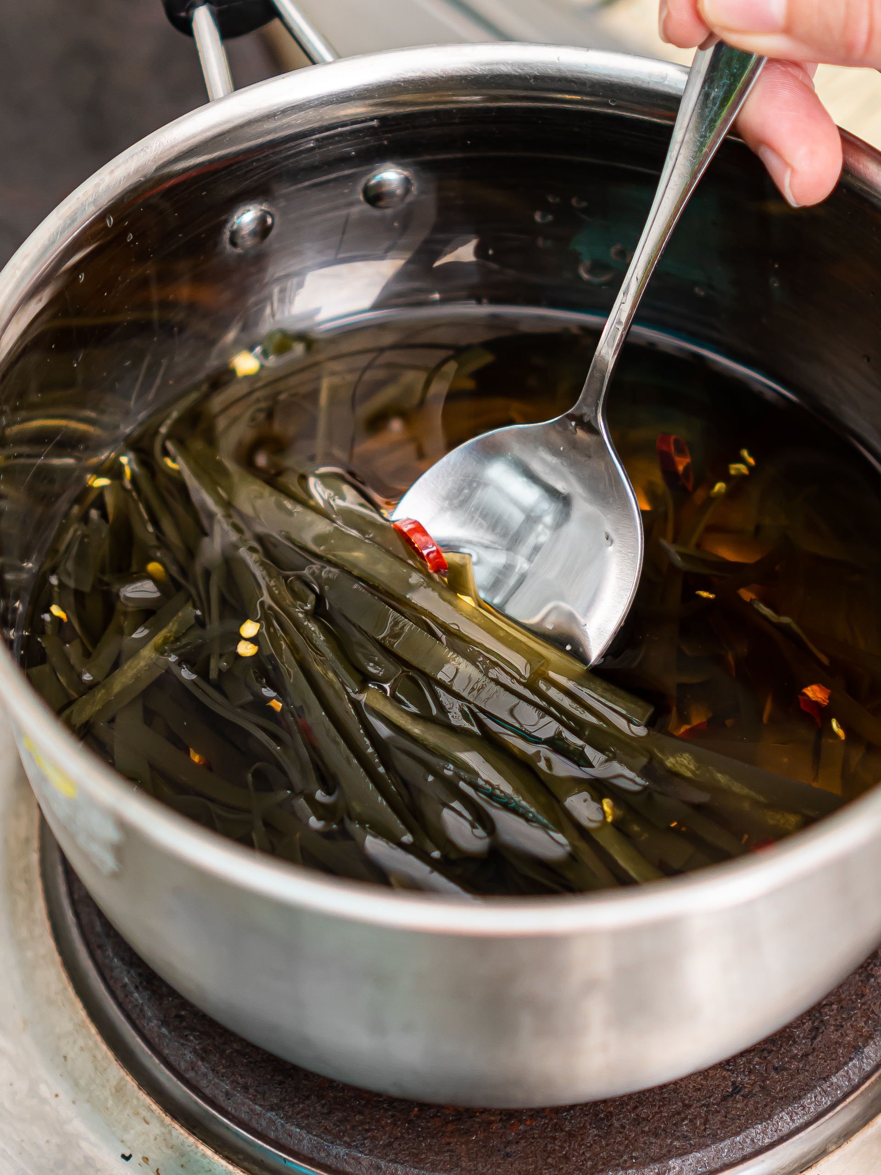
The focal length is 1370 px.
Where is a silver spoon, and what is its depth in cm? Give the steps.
Position in the image: (571, 461)
Opposite edges: (510, 616), (726, 47)
Size in pixels = sqrt((726 - 510)^2 + (616 - 47)^2) = 609 px
True size ≈ 12.3 cm
Depth = focal length * true size / size in pixels = 1370 * 12.3 / 609 = 27.7 cm
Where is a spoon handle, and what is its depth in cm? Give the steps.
Position in the image: (672, 195)
Opposite edges: (580, 417), (732, 51)
Size in pixels = sqrt((732 - 580)^2 + (417 - 51)^2) = 396 px
True size ≈ 7.2 cm
Depth = focal length * true size / size in pixels = 1370 * 7.2 / 396 = 24.9 cm
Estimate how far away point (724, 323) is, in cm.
30.8
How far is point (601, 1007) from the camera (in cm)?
17.6
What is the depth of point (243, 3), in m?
0.267
